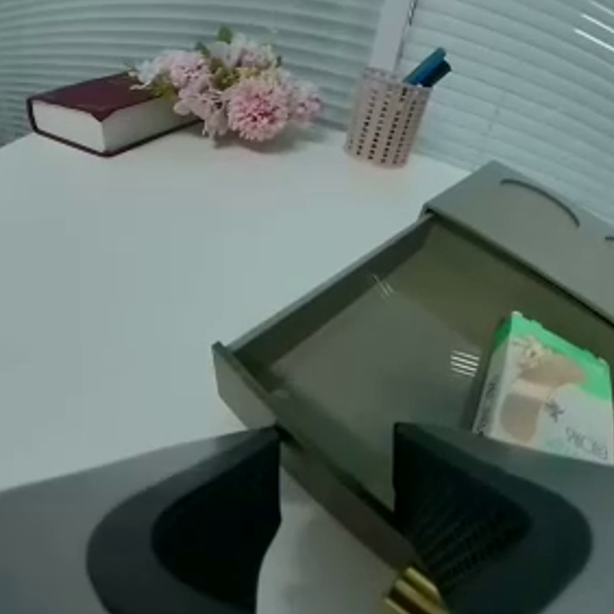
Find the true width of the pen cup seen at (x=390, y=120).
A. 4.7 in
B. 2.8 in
B

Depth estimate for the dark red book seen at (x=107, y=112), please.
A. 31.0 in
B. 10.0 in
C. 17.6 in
B

